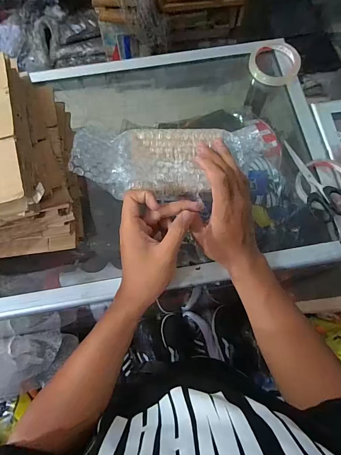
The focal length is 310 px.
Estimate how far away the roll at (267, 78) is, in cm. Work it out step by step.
Edge pixels: (248, 65), (301, 65)
Actual span ~ 10.0 cm
Span in pixels = 301 - 248 = 53 px
Distance from the camera = focal length * actual span / span in pixels = 310 * 10.0 / 53 = 58.5 cm
